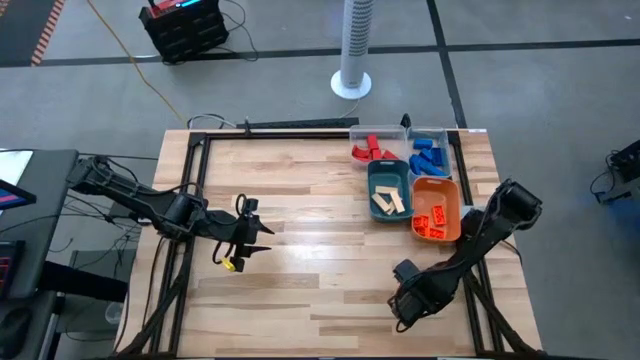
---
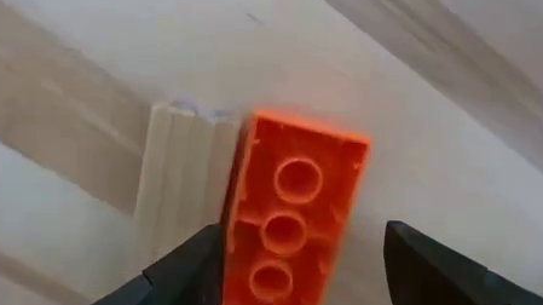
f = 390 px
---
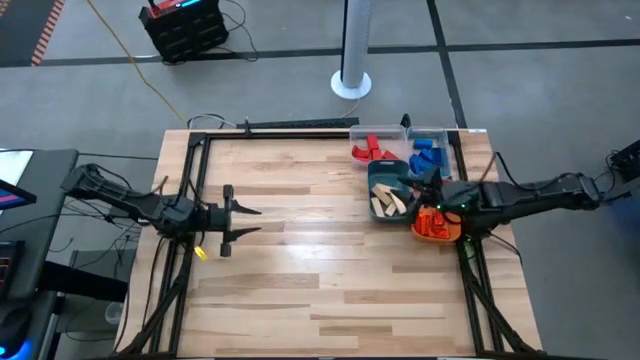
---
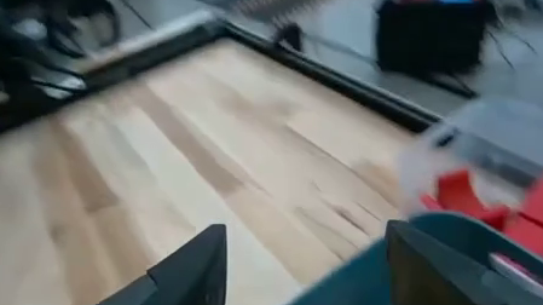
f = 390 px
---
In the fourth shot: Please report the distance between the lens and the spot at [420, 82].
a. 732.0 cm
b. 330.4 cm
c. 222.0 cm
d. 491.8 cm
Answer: c
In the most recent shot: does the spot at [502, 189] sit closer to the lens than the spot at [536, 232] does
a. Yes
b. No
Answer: b
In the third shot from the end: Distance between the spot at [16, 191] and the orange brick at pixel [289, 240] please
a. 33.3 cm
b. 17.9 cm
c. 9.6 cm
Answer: c
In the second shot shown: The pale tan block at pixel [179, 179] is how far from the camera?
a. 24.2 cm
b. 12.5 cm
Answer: b
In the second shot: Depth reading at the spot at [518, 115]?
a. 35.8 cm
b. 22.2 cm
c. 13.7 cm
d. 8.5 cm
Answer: c
